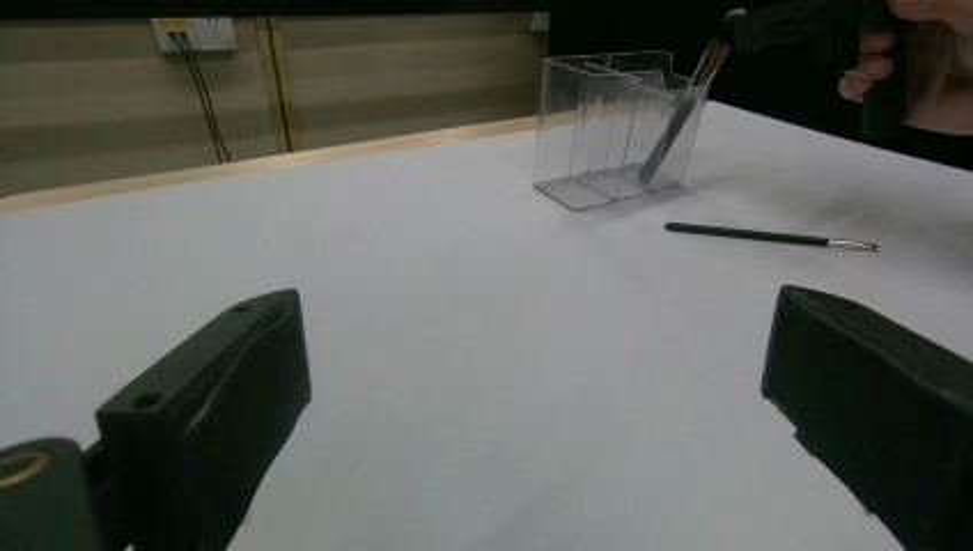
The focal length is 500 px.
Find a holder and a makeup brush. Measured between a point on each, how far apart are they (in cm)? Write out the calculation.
Holder: pixel (620, 106), depth ≈ 34.6 cm
Makeup brush: pixel (721, 44), depth ≈ 37.0 cm
Difference across the image ≈ 9.9 cm
Depth difference = 37.0 − 34.6 = 2.4 cm
Distance = √(difference across the image² + depth difference²) = √(9.9² + 2.4²) = 10.2 cm
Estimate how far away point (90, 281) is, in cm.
27.6
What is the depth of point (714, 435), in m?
0.209
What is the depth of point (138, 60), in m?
1.158
